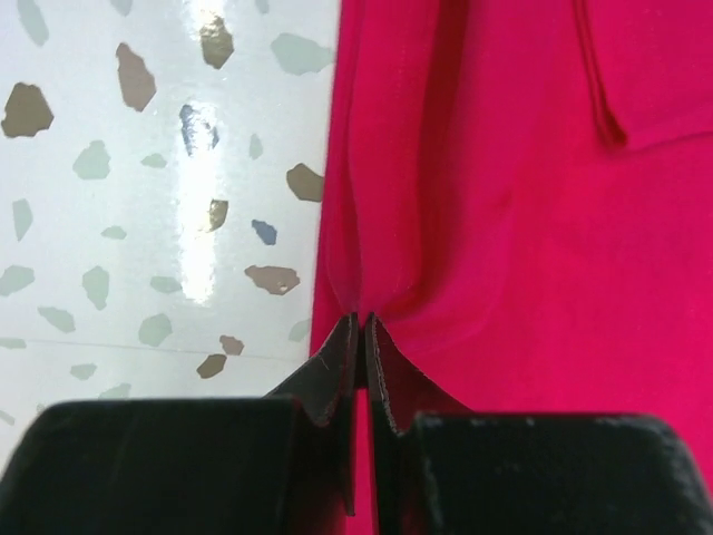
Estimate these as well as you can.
Pixel x=472, y=330 lies at roughly 0.185 m from the camera.
Along the camera's viewing axis, pixel x=680, y=217 is 0.178 m out.
The camera's distance to pixel x=257, y=166 comes out to 0.161 m.
Of pixel x=252, y=172 and pixel x=603, y=373, the more remote from the camera is pixel x=603, y=373.
